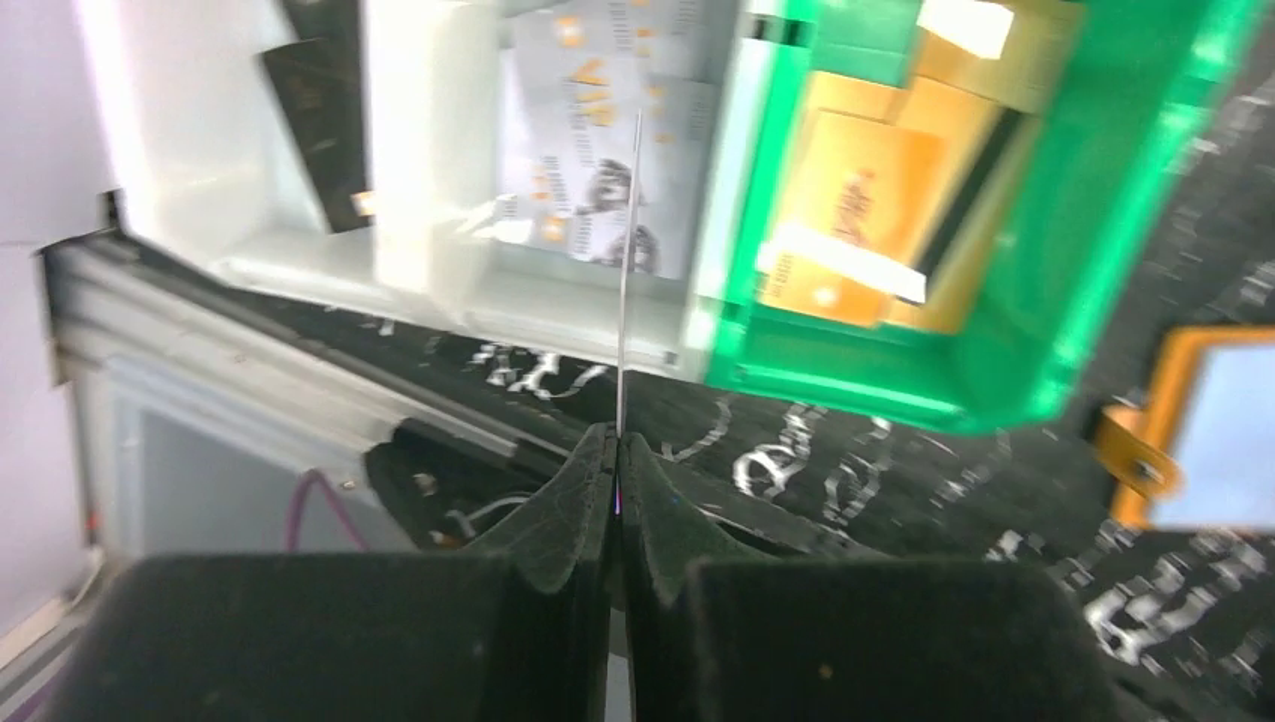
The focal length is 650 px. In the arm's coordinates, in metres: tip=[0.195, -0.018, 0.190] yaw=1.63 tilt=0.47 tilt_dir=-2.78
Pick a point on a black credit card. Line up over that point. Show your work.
Black credit card: pixel (316, 83)
Spot straight below the gripper: (675, 257)
Offset right in the image ≈ -0.166 m
Offset up in the image ≈ 0.074 m
Image right, in the arm's axes = (cos(yaw), sin(yaw)) = (cos(1.63), sin(1.63)) = (-0.059, 0.998)
Image up, in the arm's axes = (-sin(yaw), cos(yaw)) = (-0.998, -0.059)
Move = offset right × image right + offset up × image up = -0.166 × (-0.059, 0.998) + 0.074 × (-0.998, -0.059) = (-0.064, -0.170) m
Goal = tip + move = (0.195, -0.018) + (-0.064, -0.170) = (0.131, -0.188) m
Distance to move = √((-0.064)² + (-0.170)²) = 0.182 m
Lined up before moving (within 0.02 m)? 0.182 ≥ 0.02, so no
